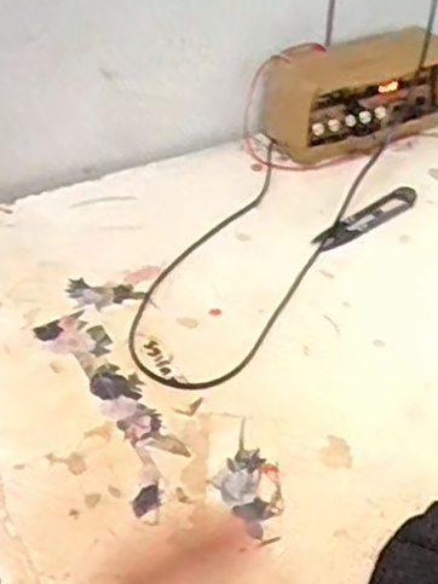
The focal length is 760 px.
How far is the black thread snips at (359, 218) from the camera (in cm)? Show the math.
Edges: (319, 245), (416, 191)
Actual span ≈ 9.6 cm
Span in the image = √((416 - 319)² + (245 - 191)²) = 111 px
Distance = focal length · actual span / span in the image = 760 · 9.6 / 111 = 65.7 cm
